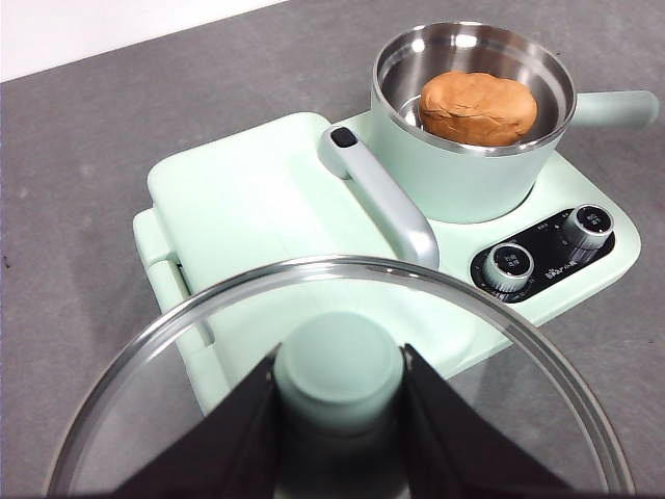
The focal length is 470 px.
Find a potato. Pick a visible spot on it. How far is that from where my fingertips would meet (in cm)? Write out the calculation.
Where the fingertips would meet: at (344, 363), depth ≈ 12.3 cm
Potato: at (478, 107), depth ≈ 36.8 cm
Forward = object depth - fingertip depth = 36.8 - 12.3 = 24.5 cm
Right of the fingertips ≈ 10.6 cm
Down from the fingertips ≈ -14.0 cm
Total distance = √(forward² + right² + down²) = √(24.5² + 10.6² + (-14.0)²) = 30.1 cm
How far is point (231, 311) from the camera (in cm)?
18.0
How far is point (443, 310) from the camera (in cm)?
19.0
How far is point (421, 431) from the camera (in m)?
0.09
